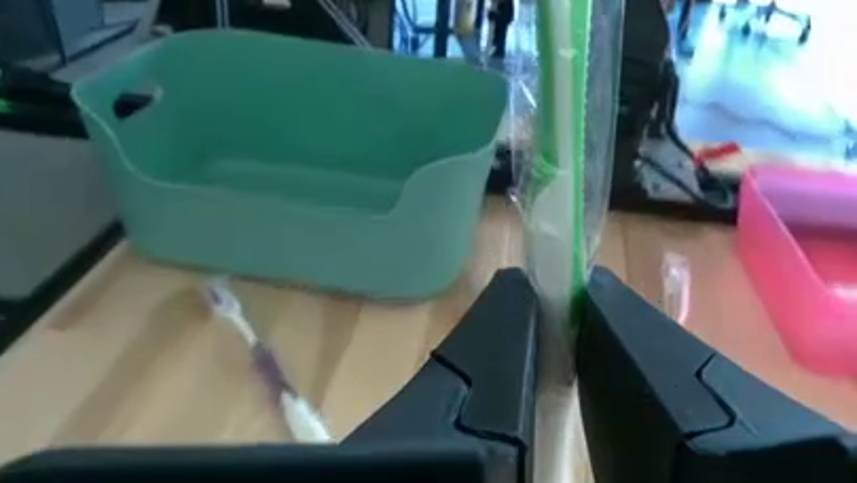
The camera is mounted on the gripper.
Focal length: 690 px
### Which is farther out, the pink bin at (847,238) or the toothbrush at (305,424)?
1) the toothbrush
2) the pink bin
2)

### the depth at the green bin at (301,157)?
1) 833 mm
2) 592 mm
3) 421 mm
2)

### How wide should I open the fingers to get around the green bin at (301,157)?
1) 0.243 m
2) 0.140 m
1)

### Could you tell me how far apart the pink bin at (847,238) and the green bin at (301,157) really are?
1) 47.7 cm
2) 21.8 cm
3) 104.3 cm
1)

